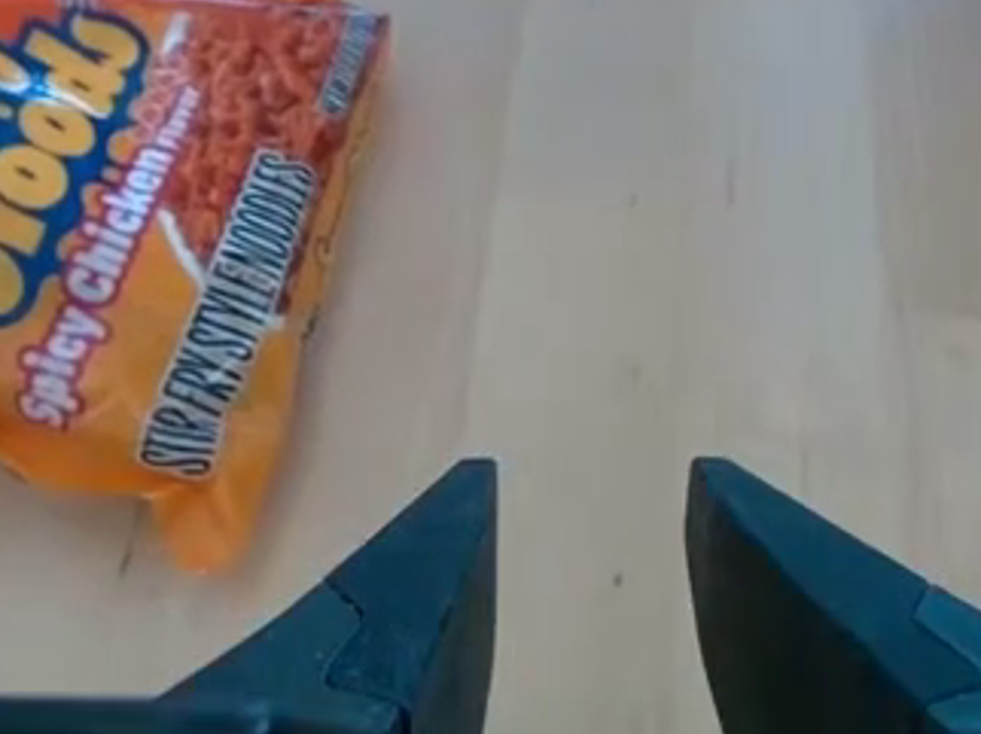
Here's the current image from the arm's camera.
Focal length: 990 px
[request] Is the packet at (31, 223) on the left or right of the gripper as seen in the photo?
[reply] The answer is left.
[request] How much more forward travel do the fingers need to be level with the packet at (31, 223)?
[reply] Roughly 0.087 m.
